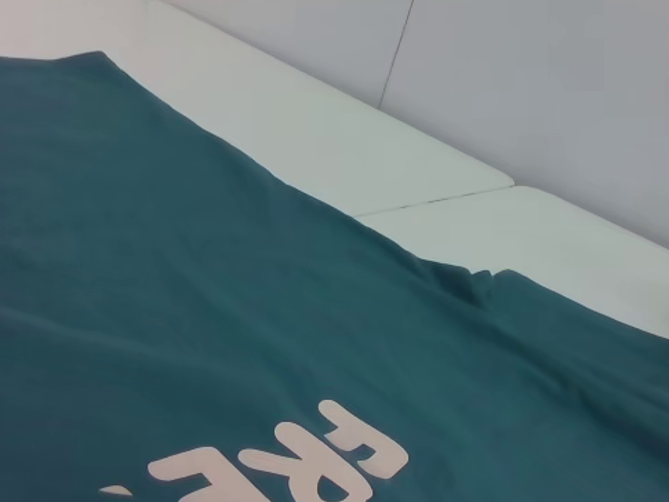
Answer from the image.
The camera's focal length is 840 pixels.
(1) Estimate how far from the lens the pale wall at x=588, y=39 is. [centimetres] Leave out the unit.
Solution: 79.9
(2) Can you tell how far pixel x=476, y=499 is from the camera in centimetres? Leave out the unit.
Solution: 34.9
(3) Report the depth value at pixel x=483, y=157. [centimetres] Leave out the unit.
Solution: 87.8
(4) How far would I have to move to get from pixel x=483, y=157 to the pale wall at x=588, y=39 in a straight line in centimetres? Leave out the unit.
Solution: 15.4
